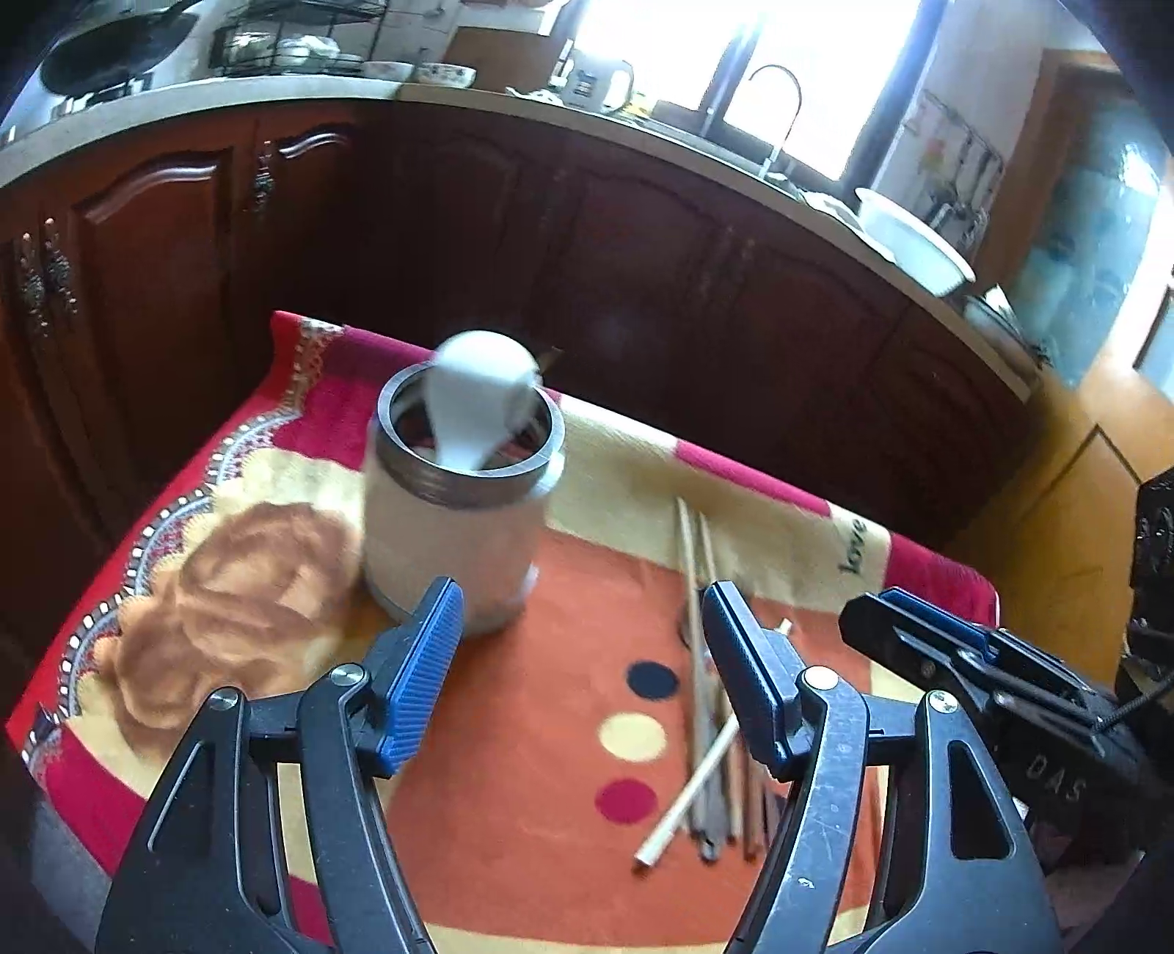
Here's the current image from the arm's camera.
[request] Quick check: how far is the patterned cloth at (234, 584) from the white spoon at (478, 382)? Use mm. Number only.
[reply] 199
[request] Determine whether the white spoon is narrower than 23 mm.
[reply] no
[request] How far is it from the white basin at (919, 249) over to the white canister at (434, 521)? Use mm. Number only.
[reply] 1144
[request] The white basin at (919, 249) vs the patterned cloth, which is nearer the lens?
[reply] patterned cloth
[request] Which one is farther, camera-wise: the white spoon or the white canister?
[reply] white spoon
